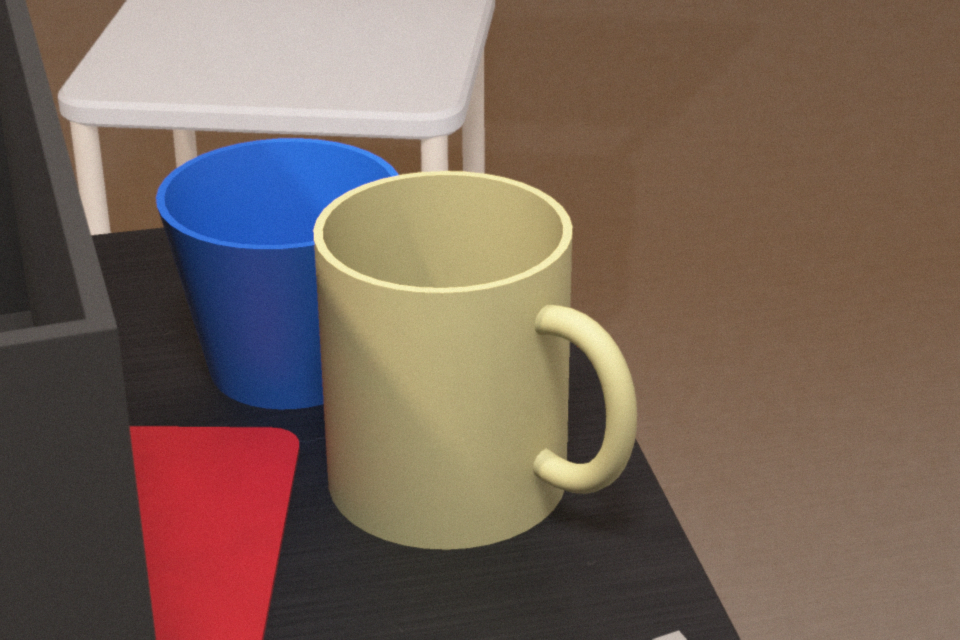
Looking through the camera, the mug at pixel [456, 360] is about 585 mm away.
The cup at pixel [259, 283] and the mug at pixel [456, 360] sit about 105 mm from each other.
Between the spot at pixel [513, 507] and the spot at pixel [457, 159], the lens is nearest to the spot at pixel [513, 507].
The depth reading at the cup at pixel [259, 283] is 657 mm.
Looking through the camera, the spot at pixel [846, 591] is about 1950 mm away.
